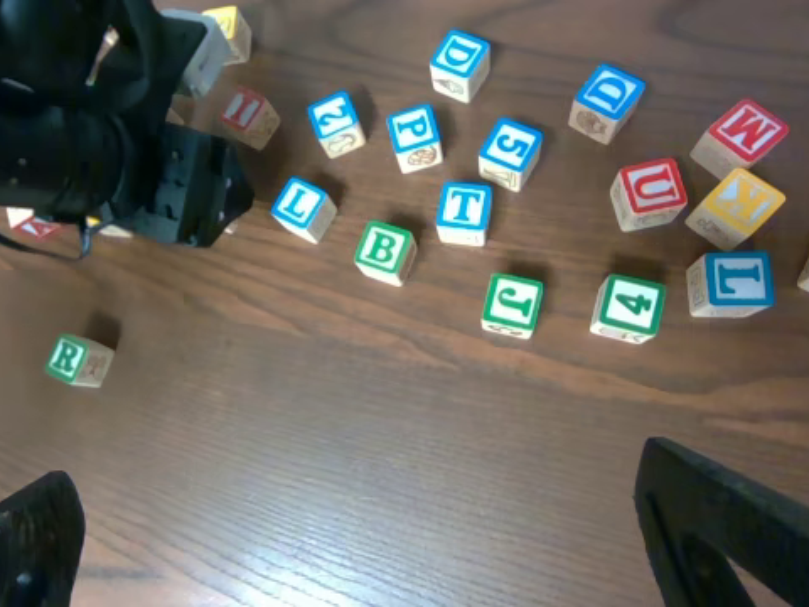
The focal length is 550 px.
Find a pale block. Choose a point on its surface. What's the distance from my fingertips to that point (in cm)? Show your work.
Where the fingertips would meet: at (338, 501), depth ~ 9.5 cm
Pale block: at (459, 64), depth ~ 36.1 cm
Ahead = object depth - fingertip depth = 36.1 - 9.5 = 26.6 cm
Right of the fingertips ~ 7.9 cm
Down from the fingertips ~ -19.1 cm
Distance = sqrt(ahead**2 + right**2 + down**2) = sqrt(26.6**2 + 7.9**2 + (-19.1)**2) = 33.7 cm
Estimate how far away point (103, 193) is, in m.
0.28
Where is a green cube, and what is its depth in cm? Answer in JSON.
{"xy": [627, 311], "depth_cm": 30.1}
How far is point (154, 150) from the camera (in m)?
0.30
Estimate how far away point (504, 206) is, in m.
0.36
